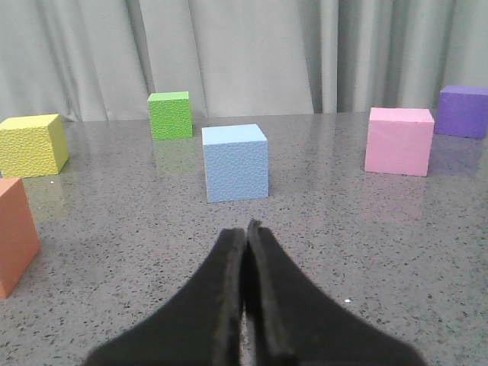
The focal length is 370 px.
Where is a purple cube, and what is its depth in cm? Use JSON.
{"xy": [463, 104], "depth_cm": 50.7}
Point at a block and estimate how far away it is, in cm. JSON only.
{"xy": [234, 149], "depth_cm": 34.7}
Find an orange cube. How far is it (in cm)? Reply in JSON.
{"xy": [19, 240], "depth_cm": 27.1}
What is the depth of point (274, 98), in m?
0.682
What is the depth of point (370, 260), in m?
0.267
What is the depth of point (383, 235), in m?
0.297
